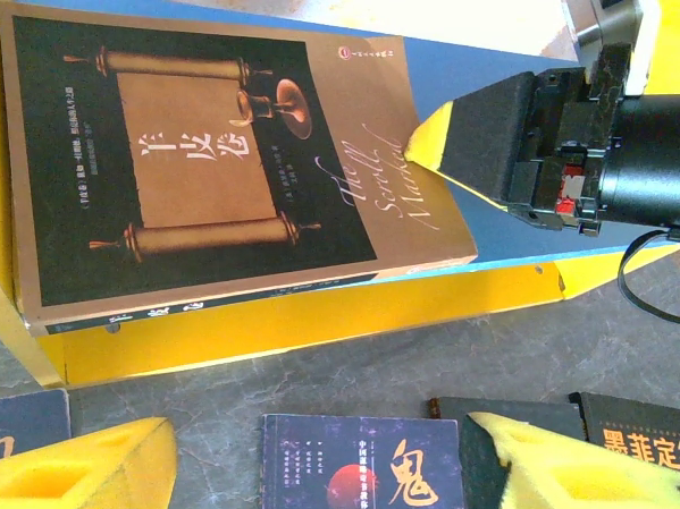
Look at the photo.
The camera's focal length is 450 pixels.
If I add a logo on one half, which half keeps it off the tan book @ [203, 170], left or right?
right
If the true camera distance of the tan book @ [203, 170] were mistakenly recorded as the distance of the dark blue book @ [368, 476], would the recorded value for the dark blue book @ [368, 476] be too low or too high?
too low
Should the operator aim the camera further left or right to push the tan book @ [203, 170] out of the frame sooner?
right
If you crop this photo a little at a time from the top edge, which of the tan book @ [203, 170] or the dark blue book @ [368, 476] gets cut off first?
the tan book
With a dark bar growing down from the image's top, would the tan book @ [203, 170] stay uncovered longer than the dark blue book @ [368, 476]?
no
If a sonar at the camera pinged, whose echo would come back first, the dark blue book @ [368, 476] or the tan book @ [203, 170]?
the tan book
